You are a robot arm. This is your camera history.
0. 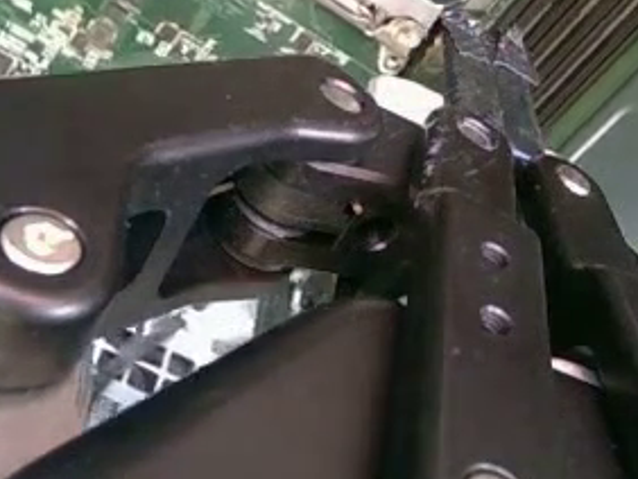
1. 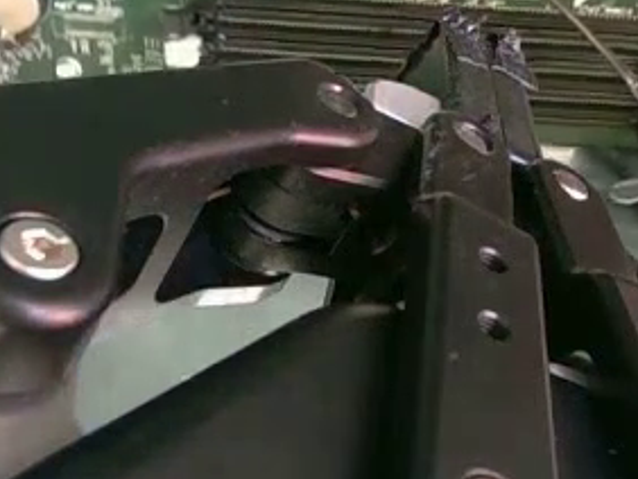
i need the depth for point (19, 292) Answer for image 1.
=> 69 millimeters.
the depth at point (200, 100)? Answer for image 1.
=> 98 millimeters.
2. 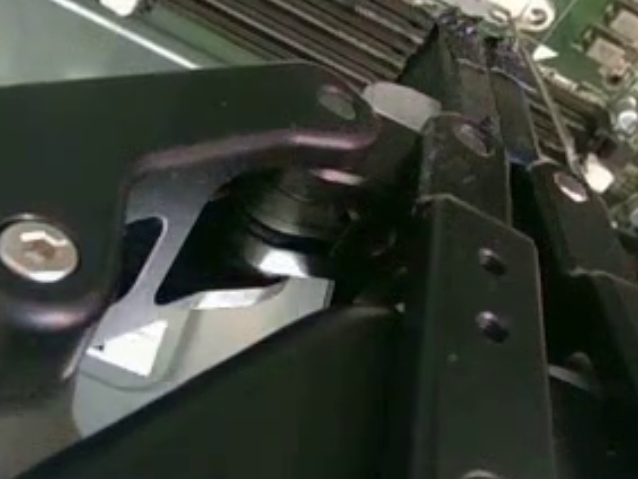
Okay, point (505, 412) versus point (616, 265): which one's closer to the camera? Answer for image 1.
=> Point (505, 412).
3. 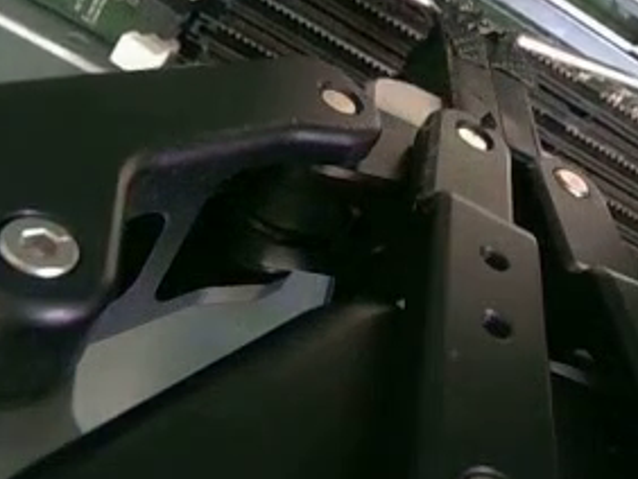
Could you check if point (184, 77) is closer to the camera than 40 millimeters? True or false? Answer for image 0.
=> False.
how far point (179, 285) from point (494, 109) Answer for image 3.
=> 54 millimeters.
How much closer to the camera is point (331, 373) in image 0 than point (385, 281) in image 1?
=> 23 millimeters.
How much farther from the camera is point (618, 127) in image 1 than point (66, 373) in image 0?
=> 201 millimeters.
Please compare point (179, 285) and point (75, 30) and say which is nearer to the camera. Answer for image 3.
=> Point (179, 285).
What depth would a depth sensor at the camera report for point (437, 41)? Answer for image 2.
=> 152 millimeters.
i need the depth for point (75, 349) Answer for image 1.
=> 74 millimeters.
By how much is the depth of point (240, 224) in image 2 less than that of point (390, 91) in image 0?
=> 22 millimeters.
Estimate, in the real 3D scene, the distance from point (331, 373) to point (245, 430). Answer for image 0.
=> 11 millimeters.
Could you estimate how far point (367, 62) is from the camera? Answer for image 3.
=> 171 millimeters.
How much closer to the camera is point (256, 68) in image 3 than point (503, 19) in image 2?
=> 142 millimeters.
